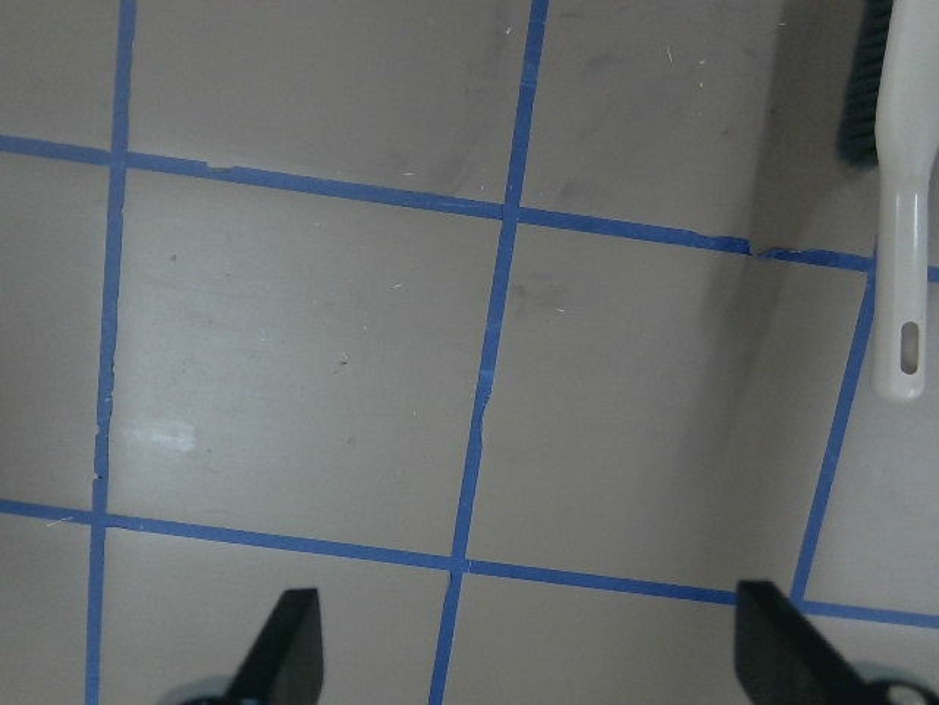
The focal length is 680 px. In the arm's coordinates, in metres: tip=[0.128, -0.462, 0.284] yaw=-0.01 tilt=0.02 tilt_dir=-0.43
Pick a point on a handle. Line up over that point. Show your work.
Handle: at (904, 194)
Spot straight below the gripper: (486, 393)
Gap right in the image ≈ 0.224 m
Gap up in the image ≈ 0.115 m
Image right, in the arm's axes = (cos(yaw), sin(yaw)) = (cos(-0.01), sin(-0.01)) = (1.000, -0.010)
Image up, in the arm's axes = (-sin(yaw), cos(yaw)) = (0.010, 1.000)
Move = gap right * image right + gap up * image up = 0.224 * (1.000, -0.010) + 0.115 * (0.010, 1.000) = (0.225, 0.113) m
Target = tip + move = (0.128, -0.462) + (0.225, 0.113) = (0.353, -0.349) m
Length of the move = sqrt(0.225^2 + 0.113^2) = 0.252 m
Lined up before moving (within 0.02 m)? 0.252 >= 0.02, so no
